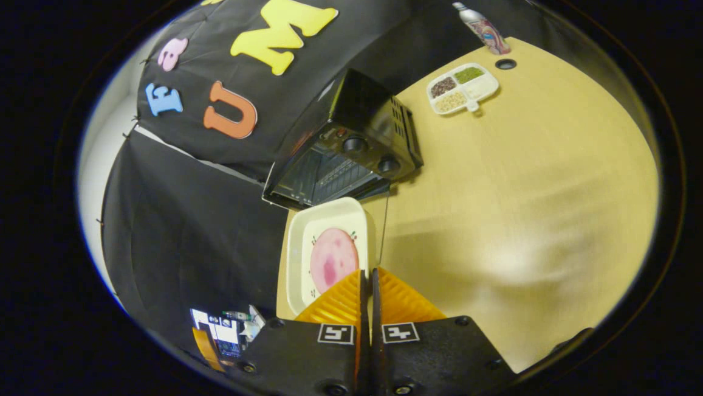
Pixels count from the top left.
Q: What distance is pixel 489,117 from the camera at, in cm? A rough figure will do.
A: 24 centimeters
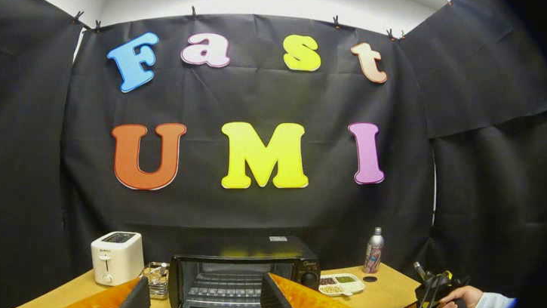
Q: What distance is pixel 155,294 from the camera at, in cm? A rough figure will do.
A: 45 centimeters
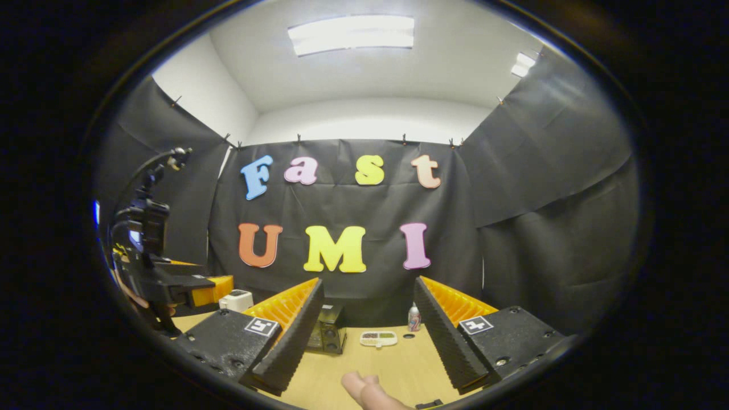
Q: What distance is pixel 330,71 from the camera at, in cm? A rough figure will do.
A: 153 centimeters
